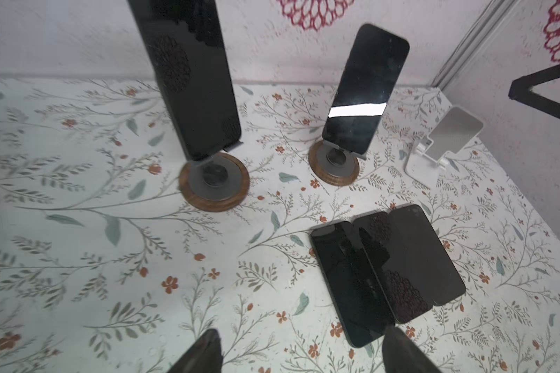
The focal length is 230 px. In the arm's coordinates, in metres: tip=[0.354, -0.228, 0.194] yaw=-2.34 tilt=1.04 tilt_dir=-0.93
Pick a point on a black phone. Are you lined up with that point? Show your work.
Black phone: at (179, 25)
Spot straight below the gripper: (256, 354)
Gap right in the picture ~ -0.104 m
Gap up in the picture ~ 0.224 m
Picture right, in the arm's axes = (cos(yaw), sin(yaw)) = (cos(-2.34), sin(-2.34)) = (-0.696, -0.718)
Picture up, in the arm's axes = (-sin(yaw), cos(yaw)) = (0.718, -0.696)
Move = gap right * picture right + gap up * picture up = -0.104 * (-0.696, -0.718) + 0.224 * (0.718, -0.696) = (0.233, -0.081) m
Target = tip + move = (0.354, -0.228) + (0.233, -0.081) = (0.587, -0.309) m
Length of the move = sqrt(0.233**2 + (-0.081)**2) = 0.247 m
Lined up (within 0.02 m)? 0.247 >= 0.02, so no
